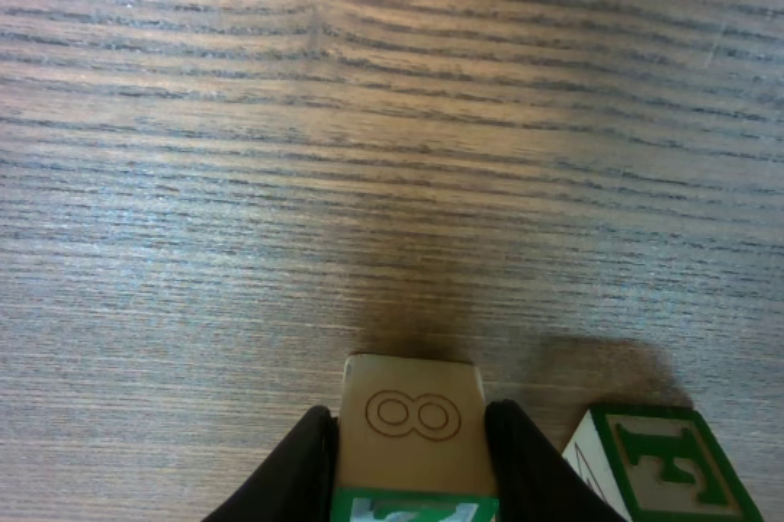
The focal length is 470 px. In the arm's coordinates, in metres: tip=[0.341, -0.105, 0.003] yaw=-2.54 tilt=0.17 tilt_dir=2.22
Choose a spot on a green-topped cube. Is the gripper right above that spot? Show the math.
Green-topped cube: pixel (413, 413)
Spot straight below the gripper: (409, 429)
Error right in the image ~ 0.001 m
Error up in the image ~ 0.007 m
Image right, in the arm's axes = (cos(yaw), sin(yaw)) = (cos(-2.54), sin(-2.54)) = (-0.824, -0.566)
Image up, in the arm's axes = (-sin(yaw), cos(yaw)) = (0.566, -0.824)
Move = error right * image right + error up * image up = 0.001 * (-0.824, -0.566) + 0.007 * (0.566, -0.824) = (0.003, -0.006) m
New position = tip + move = (0.341, -0.105) + (0.003, -0.006) = (0.344, -0.111) m
Length of the move = sqrt(0.003**2 + (-0.006)**2) = 0.007 m
Lined up (within 0.02 m)? 0.007 < 0.02, so yes
